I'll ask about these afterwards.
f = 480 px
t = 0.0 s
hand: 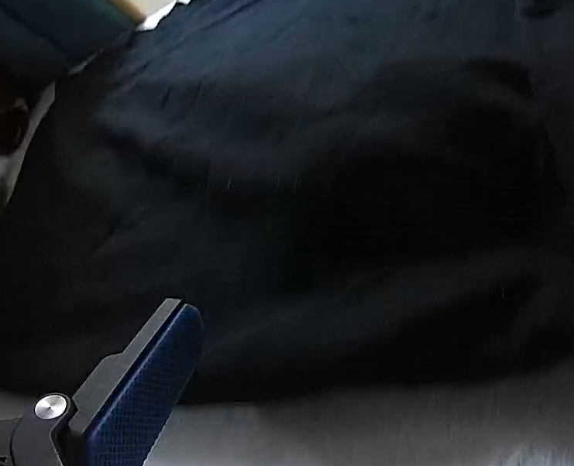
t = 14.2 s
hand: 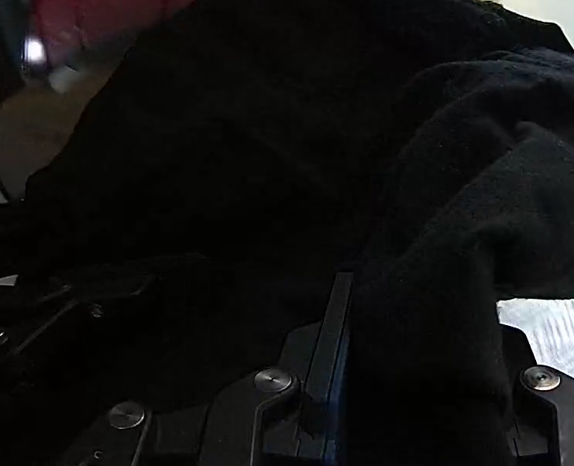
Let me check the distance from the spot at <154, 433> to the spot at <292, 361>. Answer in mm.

31 mm

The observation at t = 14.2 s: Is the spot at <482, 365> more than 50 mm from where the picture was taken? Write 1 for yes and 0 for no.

1

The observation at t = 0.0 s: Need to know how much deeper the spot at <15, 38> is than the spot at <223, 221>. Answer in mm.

319 mm

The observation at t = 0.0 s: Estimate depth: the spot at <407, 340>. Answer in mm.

126 mm

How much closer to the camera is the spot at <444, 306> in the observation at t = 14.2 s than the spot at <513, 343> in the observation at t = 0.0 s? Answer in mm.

22 mm

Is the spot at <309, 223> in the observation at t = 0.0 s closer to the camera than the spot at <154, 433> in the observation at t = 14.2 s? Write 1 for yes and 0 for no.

0

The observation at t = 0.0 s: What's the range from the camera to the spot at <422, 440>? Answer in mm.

120 mm

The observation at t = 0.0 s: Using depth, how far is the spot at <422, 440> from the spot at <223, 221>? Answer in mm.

116 mm

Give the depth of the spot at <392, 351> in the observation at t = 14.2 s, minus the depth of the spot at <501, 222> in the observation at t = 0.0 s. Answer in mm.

-36 mm

